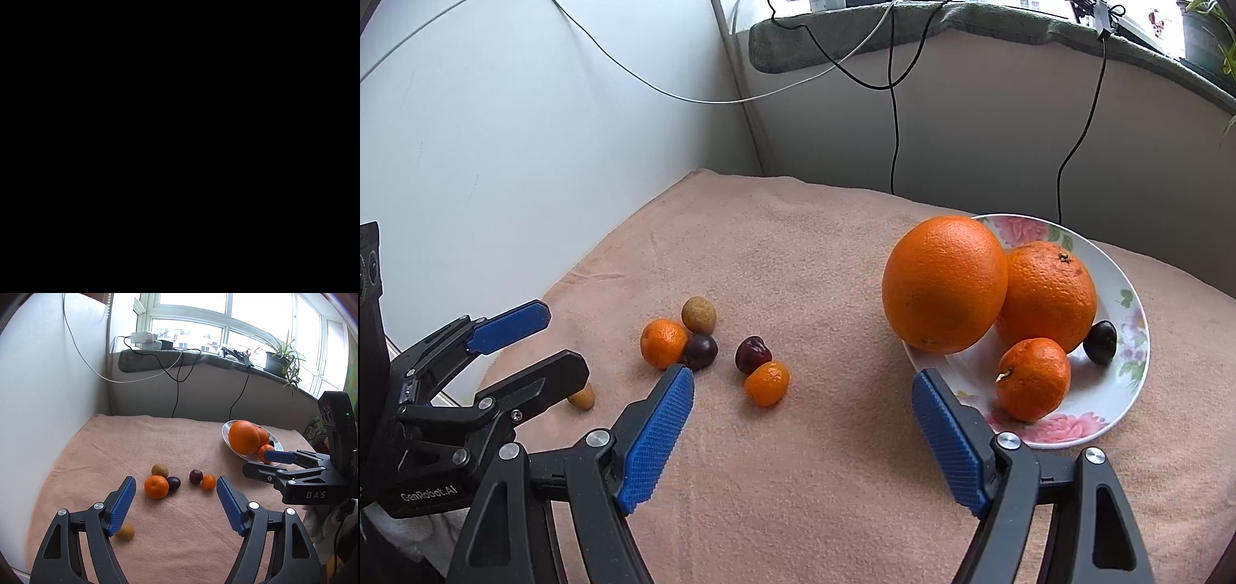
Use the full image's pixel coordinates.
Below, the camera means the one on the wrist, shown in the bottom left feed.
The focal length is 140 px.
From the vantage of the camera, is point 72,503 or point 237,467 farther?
point 237,467

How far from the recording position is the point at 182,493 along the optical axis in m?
0.22

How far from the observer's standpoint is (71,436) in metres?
0.27

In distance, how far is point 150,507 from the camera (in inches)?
7.30

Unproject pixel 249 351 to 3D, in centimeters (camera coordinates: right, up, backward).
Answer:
(67.0, 83.0, -92.7)

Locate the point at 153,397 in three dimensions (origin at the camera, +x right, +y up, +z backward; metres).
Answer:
(-0.089, 0.168, -0.495)

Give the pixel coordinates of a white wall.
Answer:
[45, 394]

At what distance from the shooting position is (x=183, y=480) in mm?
235

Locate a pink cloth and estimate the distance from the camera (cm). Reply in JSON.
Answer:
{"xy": [139, 445], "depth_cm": 29.3}

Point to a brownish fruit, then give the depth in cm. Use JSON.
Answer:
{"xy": [159, 470], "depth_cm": 22.3}

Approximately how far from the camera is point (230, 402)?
51.6 cm

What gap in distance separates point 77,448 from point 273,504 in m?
0.42

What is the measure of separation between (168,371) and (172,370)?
0.02 metres

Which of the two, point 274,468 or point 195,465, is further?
point 195,465

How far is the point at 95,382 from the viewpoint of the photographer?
1.184 feet

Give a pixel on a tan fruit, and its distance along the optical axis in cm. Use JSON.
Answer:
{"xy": [125, 532], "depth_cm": 13.5}

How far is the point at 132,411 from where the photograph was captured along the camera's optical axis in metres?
0.53

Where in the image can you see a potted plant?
[282, 357]

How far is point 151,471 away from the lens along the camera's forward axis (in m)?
0.24

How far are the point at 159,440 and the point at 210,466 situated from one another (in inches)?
4.97

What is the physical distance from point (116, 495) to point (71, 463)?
22.3cm

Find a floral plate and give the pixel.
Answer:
(226, 432)

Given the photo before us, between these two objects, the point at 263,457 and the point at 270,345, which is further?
the point at 270,345
